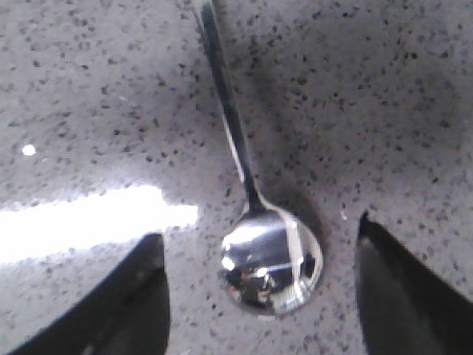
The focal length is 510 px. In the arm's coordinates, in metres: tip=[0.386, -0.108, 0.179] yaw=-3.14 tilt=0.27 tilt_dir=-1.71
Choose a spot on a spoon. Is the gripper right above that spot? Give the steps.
Spoon: pixel (270, 252)
Where the gripper would land: (255, 195)
Gap right in the picture ≈ 0.004 m
Gap up in the picture ≈ -0.021 m
Picture right, in the arm's axes = (cos(yaw), sin(yaw)) = (cos(-3.14), sin(-3.14)) = (-1.000, -0.002)
Picture up, in the arm's axes = (-sin(yaw), cos(yaw)) = (0.002, -1.000)
Move = gap right * picture right + gap up * picture up = 0.004 * (-1.000, -0.002) + (-0.021) * (0.002, -1.000) = (-0.004, 0.021) m
Target = tip + move = (0.386, -0.108) + (-0.004, 0.021) = (0.382, -0.087) m
Distance to move = sqrt((-0.004)^2 + 0.021^2) = 0.021 m
Lined up (within 0.02 m)? 0.021 >= 0.02, so no
